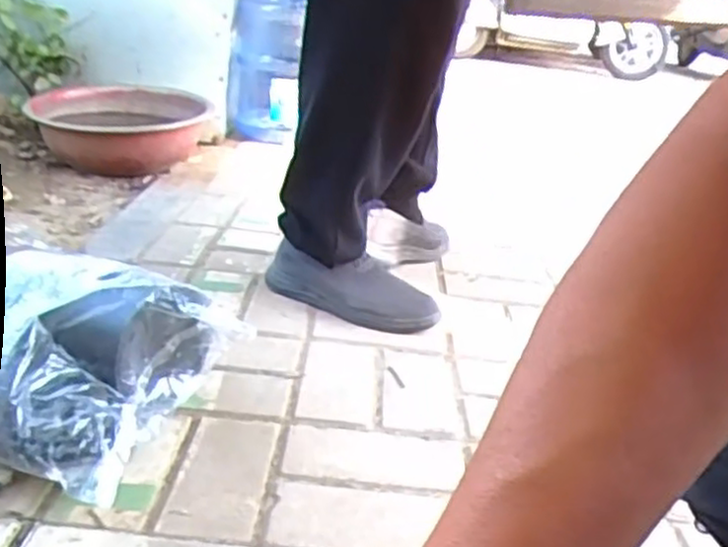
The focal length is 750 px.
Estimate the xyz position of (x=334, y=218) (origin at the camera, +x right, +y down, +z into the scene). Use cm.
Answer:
(-4.0, -7.5, 103.3)

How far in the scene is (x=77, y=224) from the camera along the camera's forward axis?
4.498ft

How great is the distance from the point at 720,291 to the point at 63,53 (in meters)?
1.80

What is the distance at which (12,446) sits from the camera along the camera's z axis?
67.0cm

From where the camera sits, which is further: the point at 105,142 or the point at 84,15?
the point at 84,15

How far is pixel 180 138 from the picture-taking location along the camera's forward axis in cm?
163.0

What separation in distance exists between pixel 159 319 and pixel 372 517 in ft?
0.96

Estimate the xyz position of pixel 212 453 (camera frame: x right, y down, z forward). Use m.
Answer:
(-0.155, 0.184, 0.767)

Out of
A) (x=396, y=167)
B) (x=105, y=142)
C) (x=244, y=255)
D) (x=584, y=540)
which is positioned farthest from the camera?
(x=105, y=142)

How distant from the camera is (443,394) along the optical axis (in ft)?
3.04

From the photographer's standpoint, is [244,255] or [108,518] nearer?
[108,518]

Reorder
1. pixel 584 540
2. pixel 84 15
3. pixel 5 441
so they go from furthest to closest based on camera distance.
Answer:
pixel 84 15
pixel 5 441
pixel 584 540

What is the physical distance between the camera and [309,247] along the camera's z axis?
1.05 m

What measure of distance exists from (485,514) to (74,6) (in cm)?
178.7

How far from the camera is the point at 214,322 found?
0.80 metres

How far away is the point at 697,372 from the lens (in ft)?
0.82

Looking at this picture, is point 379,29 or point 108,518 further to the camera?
point 379,29

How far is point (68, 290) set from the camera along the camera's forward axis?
785 millimetres

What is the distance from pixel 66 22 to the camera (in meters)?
1.74

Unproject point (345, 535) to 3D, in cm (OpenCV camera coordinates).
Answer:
(-1.7, 23.8, 68.0)

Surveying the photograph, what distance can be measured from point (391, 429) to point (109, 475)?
0.31m

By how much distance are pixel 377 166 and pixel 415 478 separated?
46.9cm

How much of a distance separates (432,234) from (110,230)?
0.56 meters
